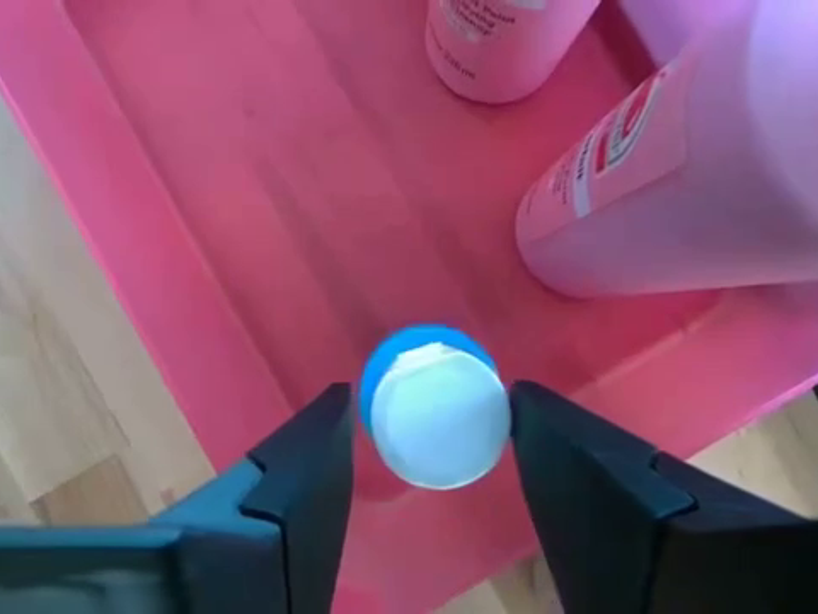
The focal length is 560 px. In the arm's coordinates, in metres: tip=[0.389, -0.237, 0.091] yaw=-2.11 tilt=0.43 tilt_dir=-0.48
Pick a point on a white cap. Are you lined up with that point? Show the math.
White cap: pixel (428, 410)
Going straight down, the gripper lands at: (443, 400)
Error right in the image ~ -0.003 m
Error up in the image ~ -0.001 m
Image right, in the arm's axes = (cos(yaw), sin(yaw)) = (cos(-2.11), sin(-2.11)) = (-0.513, -0.858)
Image up, in the arm's axes = (-sin(yaw), cos(yaw)) = (0.858, -0.513)
Move = error right * image right + error up * image up = -0.003 * (-0.513, -0.858) + (-0.001) * (0.858, -0.513) = (0.001, 0.003) m
New position = tip + move = (0.389, -0.237) + (0.001, 0.003) = (0.390, -0.234) m
Distance to move = sqrt(0.001**2 + 0.003**2) = 0.003 m
Lined up (within 0.02 m)? 0.003 < 0.02, so yes
